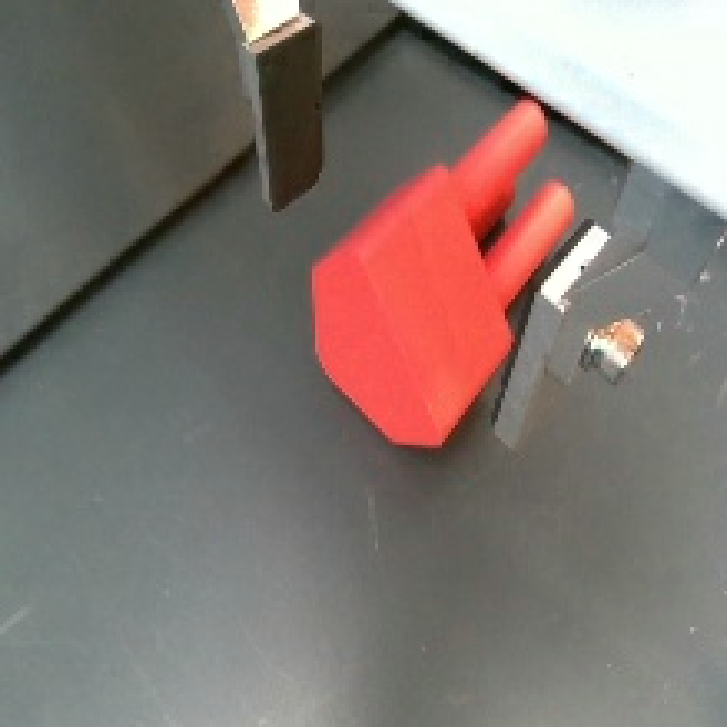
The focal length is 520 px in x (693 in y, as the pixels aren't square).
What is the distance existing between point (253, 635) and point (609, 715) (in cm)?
10.4

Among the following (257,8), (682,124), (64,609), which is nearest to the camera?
(682,124)

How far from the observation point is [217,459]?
18.2 cm

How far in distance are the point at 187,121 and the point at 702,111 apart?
0.212m

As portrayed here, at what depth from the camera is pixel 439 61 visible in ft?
0.937

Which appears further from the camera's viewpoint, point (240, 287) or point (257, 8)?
point (240, 287)

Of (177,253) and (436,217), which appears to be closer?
(436,217)

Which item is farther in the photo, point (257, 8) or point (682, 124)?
point (257, 8)

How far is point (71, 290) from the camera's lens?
0.206 metres

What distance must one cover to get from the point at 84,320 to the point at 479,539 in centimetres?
16.7

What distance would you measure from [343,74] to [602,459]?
0.650 ft

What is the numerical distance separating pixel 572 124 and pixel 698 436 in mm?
134

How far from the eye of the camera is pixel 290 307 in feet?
0.694

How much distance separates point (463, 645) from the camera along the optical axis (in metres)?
0.152

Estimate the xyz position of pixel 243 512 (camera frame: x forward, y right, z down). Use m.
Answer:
(0.173, -0.040, 0.038)

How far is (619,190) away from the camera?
0.238 meters

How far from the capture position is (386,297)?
0.148 m

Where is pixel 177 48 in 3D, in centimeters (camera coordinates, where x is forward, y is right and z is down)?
(22.6, -8.0, -10.2)

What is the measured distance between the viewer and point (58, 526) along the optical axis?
0.172 meters

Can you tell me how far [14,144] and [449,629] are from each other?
0.203 metres

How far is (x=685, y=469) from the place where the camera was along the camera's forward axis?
176 millimetres

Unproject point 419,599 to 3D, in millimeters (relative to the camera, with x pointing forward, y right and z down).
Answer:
(159, 17, 55)

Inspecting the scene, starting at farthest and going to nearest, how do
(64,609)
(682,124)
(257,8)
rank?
(64,609)
(257,8)
(682,124)
